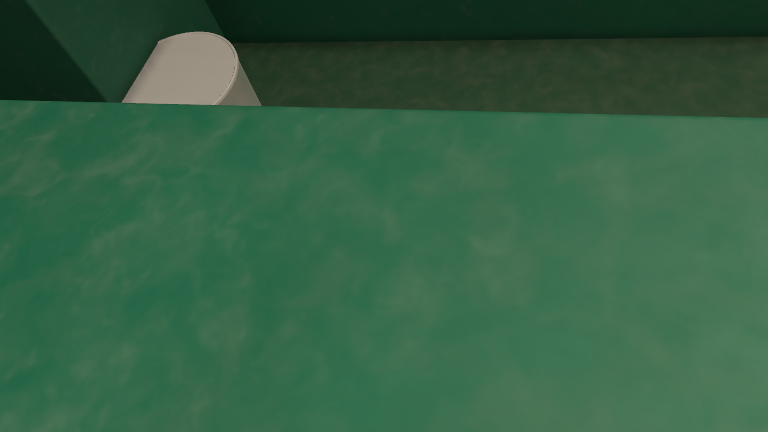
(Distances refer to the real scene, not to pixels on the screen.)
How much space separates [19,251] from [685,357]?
547 millimetres

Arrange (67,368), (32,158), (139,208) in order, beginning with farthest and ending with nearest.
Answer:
(32,158)
(139,208)
(67,368)

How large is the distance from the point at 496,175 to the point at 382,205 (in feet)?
0.305

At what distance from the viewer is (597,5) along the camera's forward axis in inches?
64.24

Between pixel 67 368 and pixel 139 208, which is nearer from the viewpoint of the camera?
pixel 67 368

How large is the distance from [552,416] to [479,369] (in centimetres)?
5.4

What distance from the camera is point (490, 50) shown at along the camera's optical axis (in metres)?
1.784

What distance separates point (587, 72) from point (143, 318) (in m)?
1.418

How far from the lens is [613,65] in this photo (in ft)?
5.412

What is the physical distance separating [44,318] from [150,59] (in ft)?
3.982

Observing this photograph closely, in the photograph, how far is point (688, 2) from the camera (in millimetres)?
1563

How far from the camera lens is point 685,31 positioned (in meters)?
1.632

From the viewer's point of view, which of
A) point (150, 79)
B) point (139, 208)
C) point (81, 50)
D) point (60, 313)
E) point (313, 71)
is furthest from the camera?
point (313, 71)

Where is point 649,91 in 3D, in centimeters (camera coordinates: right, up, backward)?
(64.3, 30.1, -157.5)

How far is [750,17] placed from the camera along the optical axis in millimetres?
1556

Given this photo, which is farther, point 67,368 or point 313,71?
point 313,71

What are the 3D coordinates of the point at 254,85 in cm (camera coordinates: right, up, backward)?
(-38.4, 38.7, -193.0)

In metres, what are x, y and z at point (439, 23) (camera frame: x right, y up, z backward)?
(0.154, 0.533, -1.803)

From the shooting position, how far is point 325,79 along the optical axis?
73.72 inches

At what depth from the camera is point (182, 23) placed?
68.07 inches

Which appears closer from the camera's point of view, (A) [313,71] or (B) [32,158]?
(B) [32,158]

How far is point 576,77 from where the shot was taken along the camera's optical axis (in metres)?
1.655

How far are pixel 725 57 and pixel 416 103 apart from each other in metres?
0.763
